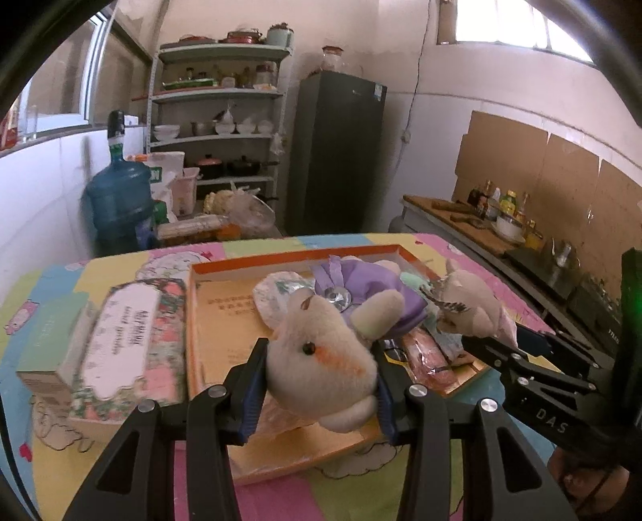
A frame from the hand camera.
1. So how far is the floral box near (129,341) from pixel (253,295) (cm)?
Around 13.7 centimetres
